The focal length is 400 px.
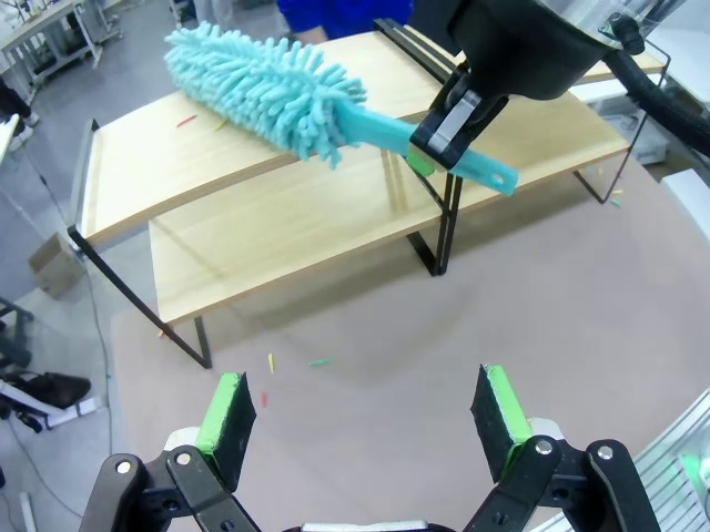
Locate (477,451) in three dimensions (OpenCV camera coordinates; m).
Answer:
(0.174, 0.255, 0.516)

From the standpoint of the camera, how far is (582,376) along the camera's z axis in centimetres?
55.2

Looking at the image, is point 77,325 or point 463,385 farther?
point 77,325

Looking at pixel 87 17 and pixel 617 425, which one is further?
pixel 87 17

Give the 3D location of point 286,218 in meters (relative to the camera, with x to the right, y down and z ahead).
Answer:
(-0.095, -0.074, 0.551)

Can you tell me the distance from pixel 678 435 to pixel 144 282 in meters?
1.966

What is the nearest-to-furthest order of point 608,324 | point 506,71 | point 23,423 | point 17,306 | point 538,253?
point 506,71 → point 608,324 → point 538,253 → point 23,423 → point 17,306

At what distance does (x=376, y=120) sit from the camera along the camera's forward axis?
0.965 feet

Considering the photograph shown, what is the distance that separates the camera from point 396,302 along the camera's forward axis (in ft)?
2.126

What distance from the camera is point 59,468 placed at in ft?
4.155

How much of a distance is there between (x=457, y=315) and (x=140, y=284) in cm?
157.8

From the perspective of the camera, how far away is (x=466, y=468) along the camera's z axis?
0.505 m

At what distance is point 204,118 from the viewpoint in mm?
396

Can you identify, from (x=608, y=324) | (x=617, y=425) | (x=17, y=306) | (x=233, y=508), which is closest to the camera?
(x=233, y=508)

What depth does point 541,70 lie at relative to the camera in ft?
0.510

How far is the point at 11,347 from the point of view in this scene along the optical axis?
4.358ft

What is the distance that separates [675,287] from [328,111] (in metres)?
0.729

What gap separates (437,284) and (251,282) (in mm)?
312

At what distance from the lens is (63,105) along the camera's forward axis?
113.14 inches

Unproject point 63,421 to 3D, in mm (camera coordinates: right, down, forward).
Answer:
(-1294, 666, 1371)

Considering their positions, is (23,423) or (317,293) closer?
(317,293)

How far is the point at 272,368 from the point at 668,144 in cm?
252.2

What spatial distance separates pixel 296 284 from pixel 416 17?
53.9cm
